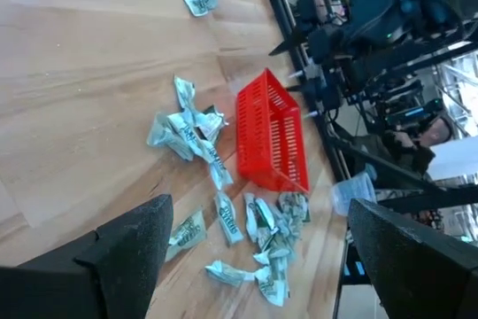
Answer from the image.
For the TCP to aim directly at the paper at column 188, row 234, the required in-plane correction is 2.2 inches left and 3.8 inches down.
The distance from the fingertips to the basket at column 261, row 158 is 9.1 inches.
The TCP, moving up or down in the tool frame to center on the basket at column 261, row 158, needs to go 2.2 inches down.
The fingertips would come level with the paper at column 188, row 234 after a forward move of 5.1 inches.
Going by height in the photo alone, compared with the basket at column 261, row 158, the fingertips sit lower.
